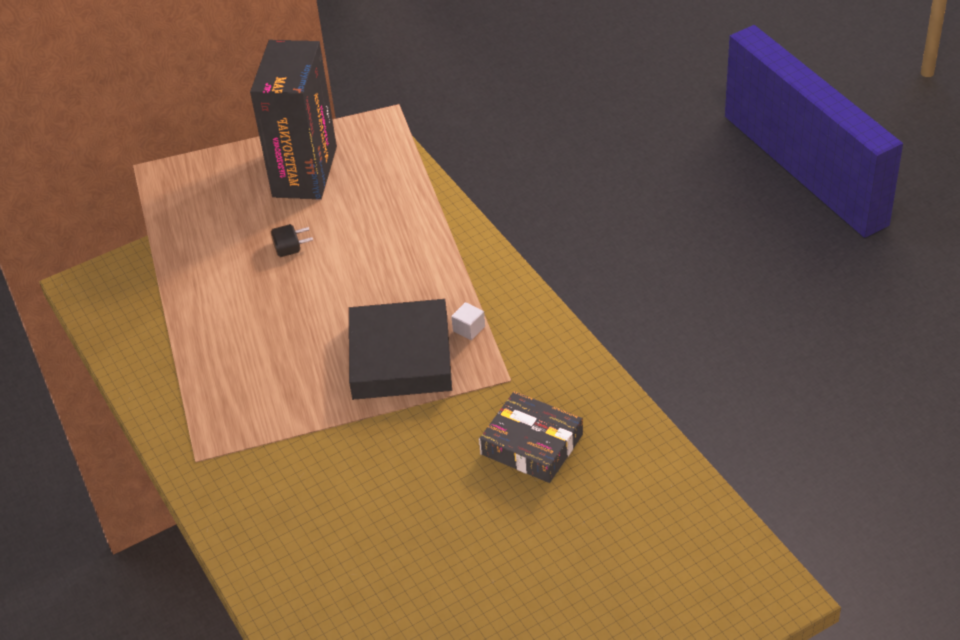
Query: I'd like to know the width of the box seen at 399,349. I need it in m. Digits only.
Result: 0.11
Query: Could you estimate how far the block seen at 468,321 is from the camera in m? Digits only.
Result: 1.81
